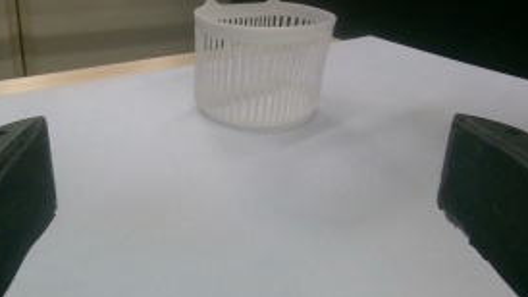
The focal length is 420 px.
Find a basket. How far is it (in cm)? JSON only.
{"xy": [264, 68], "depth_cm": 34.4}
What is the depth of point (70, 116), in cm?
37.1
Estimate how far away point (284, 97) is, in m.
0.362
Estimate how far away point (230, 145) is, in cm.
34.6
